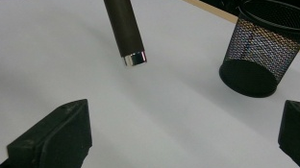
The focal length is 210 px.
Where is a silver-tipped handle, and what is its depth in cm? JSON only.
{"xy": [123, 23], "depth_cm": 14.5}
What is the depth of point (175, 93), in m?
0.263
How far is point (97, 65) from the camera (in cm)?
28.5
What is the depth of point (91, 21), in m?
0.378
